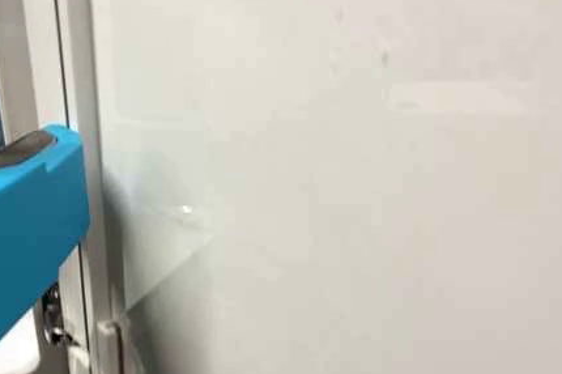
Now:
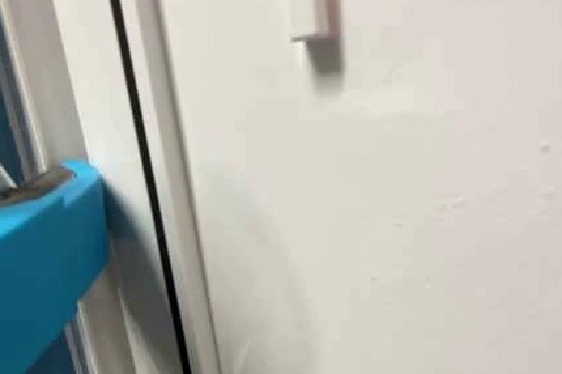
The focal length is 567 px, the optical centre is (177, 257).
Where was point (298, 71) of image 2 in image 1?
out of view
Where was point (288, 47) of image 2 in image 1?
out of view
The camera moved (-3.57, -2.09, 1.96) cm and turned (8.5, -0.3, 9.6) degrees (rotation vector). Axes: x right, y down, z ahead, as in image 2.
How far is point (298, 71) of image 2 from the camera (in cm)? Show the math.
Match in image 1: out of view, so can't triangulate
Estimated depth ≈ 11.5 cm
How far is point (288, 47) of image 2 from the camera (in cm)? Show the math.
Match in image 1: out of view, so can't triangulate
Estimated depth ≈ 11.5 cm
